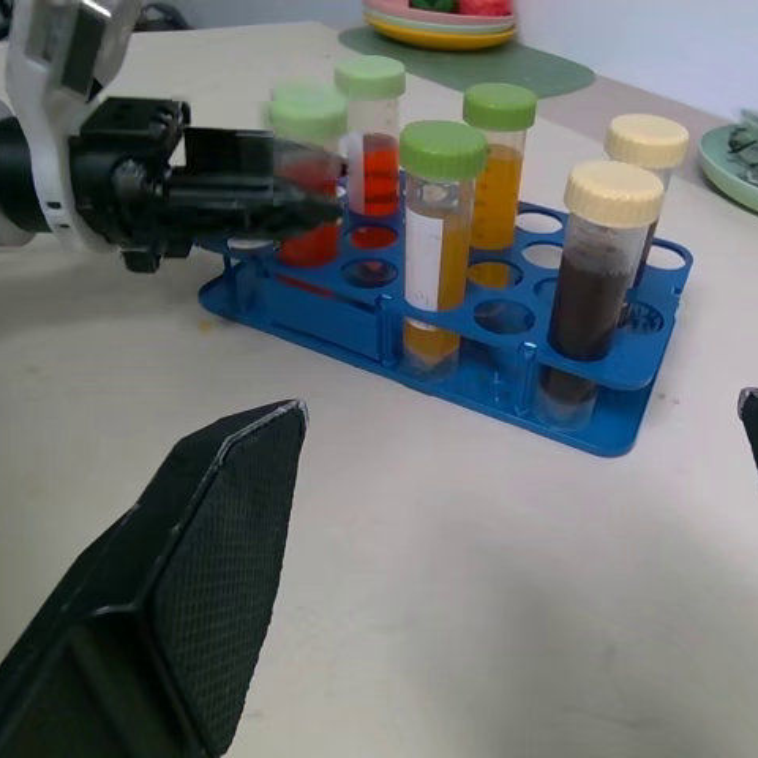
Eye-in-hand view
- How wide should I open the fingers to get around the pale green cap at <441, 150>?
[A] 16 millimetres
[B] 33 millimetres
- B
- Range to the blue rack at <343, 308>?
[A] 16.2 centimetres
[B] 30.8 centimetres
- B
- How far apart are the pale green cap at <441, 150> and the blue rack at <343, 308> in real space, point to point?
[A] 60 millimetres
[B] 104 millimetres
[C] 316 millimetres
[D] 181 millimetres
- B
